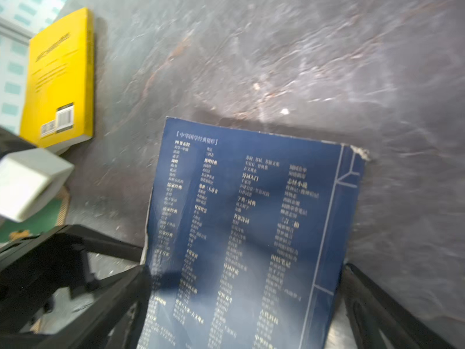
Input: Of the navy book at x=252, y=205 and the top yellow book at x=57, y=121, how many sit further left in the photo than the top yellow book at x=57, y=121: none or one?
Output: none
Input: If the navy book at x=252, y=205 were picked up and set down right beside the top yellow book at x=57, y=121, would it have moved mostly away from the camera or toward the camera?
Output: away from the camera
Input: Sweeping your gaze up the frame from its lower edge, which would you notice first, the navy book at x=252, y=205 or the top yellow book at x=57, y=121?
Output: the navy book
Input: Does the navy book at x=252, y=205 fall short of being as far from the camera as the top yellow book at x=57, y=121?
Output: yes
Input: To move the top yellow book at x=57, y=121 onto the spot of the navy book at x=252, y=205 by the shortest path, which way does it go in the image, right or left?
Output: right
